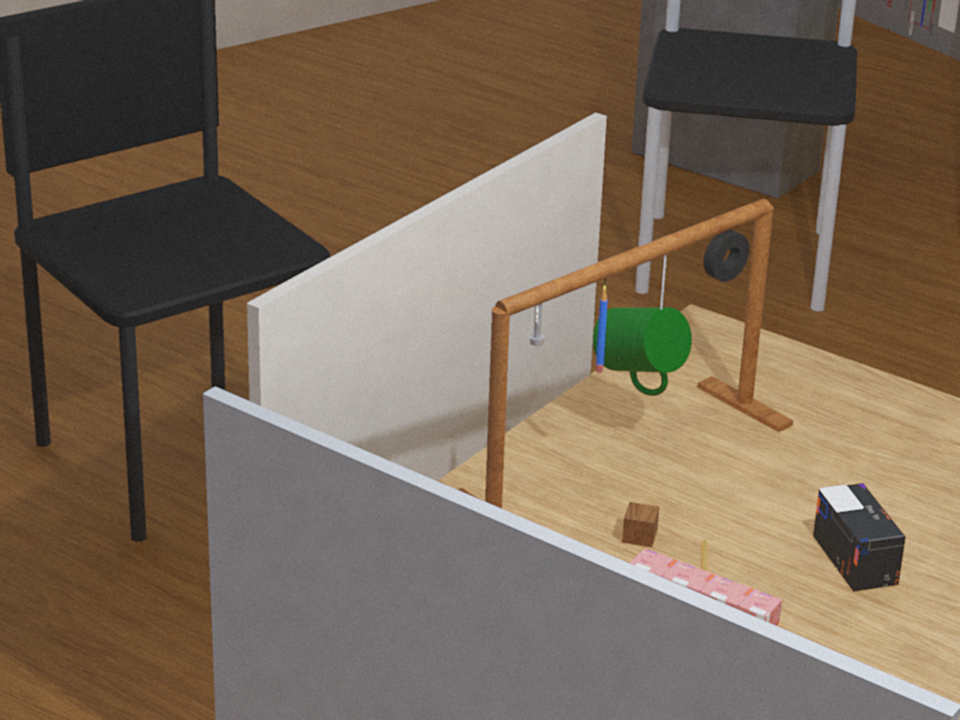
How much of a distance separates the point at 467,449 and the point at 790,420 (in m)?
0.533

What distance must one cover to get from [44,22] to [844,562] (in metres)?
1.783

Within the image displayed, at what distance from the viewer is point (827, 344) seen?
4.582 meters

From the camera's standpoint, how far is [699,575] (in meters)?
2.716

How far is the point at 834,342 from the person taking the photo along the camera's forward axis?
4.590 metres

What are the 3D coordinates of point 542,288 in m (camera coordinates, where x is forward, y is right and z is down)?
(2.741, 0.078, -0.089)

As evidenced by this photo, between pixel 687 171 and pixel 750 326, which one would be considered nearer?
pixel 750 326

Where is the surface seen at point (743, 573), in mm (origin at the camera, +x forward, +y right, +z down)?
(2786, 335, 271)

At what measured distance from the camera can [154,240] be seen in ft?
12.755

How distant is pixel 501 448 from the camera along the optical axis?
2800 millimetres

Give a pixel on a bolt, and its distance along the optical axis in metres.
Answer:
(537, 336), 2.777 metres

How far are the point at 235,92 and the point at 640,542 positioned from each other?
10.168ft

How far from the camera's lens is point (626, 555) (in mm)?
2813

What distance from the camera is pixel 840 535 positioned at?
109.27 inches

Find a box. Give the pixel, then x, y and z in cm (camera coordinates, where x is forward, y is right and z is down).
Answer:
[859,537], at (273.0, 47.3, 22.1)

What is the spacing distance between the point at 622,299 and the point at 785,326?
356 mm

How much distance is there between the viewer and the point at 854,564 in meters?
2.743

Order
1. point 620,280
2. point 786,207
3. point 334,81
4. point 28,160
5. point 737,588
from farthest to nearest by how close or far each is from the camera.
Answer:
point 334,81 → point 786,207 → point 620,280 → point 28,160 → point 737,588

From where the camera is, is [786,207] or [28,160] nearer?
[28,160]
